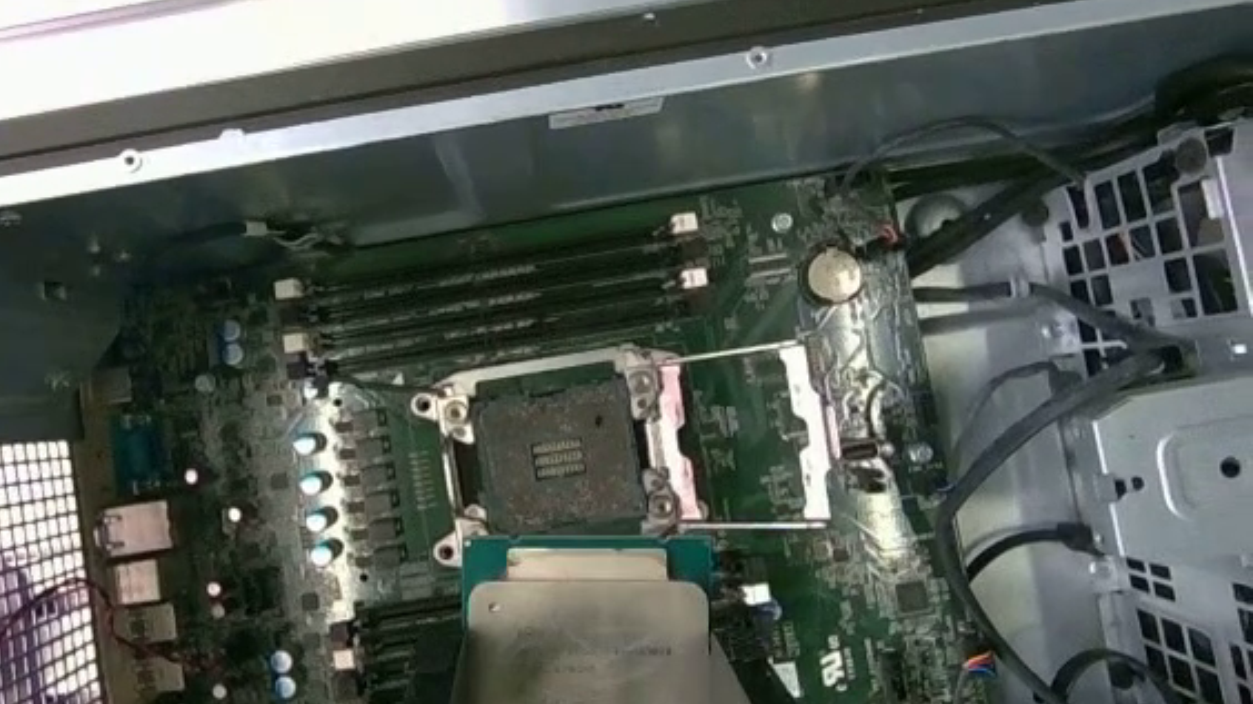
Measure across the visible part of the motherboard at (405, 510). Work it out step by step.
Actual size ≈ 30.5 cm
Edges: (97, 540), (940, 458)
Size in the image = √((940 − 97)² + (540 − 458)²) = 847 px
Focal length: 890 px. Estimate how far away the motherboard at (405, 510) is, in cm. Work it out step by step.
Distance = focal length × actual size ÷ size in the image = 890 × 30.5 ÷ 847 = 32.0 cm
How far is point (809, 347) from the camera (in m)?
0.333
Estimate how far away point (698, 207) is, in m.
0.338
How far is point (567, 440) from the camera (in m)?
0.329
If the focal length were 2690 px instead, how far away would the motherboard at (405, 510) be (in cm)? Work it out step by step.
Distance = focal length × actual size ÷ size in the image = 2690 × 30.5 ÷ 847 = 96.9 cm
